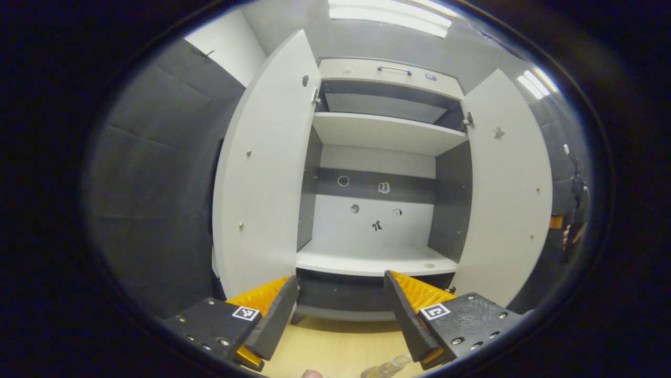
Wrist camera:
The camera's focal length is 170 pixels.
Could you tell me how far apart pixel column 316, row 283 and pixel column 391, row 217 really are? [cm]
41.9
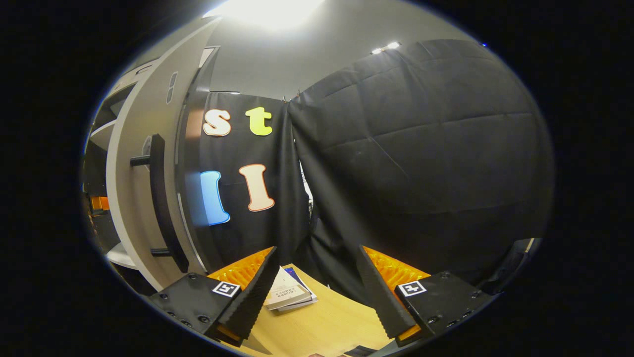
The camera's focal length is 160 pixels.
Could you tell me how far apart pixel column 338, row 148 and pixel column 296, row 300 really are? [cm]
81.4
